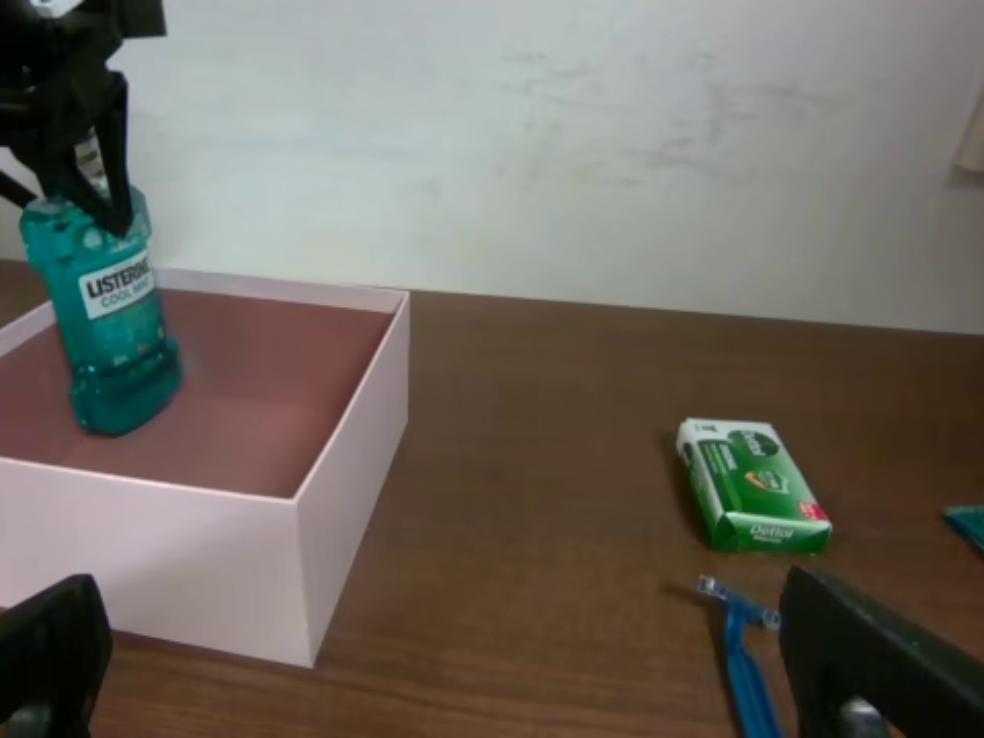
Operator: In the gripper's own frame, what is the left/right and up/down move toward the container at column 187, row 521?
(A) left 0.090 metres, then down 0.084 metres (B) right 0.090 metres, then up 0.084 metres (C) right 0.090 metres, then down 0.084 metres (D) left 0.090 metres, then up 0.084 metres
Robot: (A) left 0.090 metres, then down 0.084 metres
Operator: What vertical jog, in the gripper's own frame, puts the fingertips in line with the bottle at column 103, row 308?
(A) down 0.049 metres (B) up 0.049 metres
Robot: (A) down 0.049 metres
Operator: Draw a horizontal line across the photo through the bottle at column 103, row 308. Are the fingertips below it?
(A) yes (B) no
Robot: (A) yes
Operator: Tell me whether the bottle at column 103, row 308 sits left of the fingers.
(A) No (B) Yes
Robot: (B) Yes
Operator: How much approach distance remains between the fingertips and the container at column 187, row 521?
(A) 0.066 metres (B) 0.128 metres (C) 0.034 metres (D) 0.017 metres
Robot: (B) 0.128 metres
